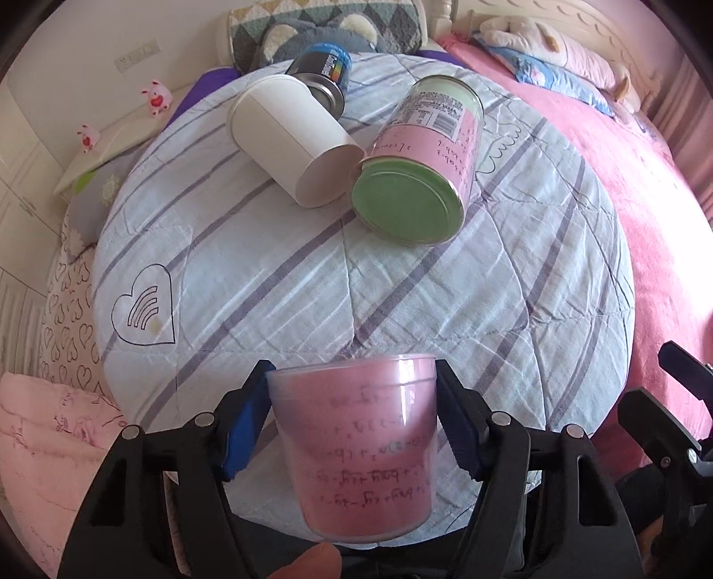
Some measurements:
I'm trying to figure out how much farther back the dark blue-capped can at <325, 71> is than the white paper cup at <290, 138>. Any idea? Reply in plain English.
34 mm behind.
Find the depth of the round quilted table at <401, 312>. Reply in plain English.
Close to 150 mm.
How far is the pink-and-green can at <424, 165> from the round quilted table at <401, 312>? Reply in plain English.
About 78 mm.
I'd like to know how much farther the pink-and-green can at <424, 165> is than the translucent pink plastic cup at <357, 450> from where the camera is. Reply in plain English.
It's 35 mm deeper.
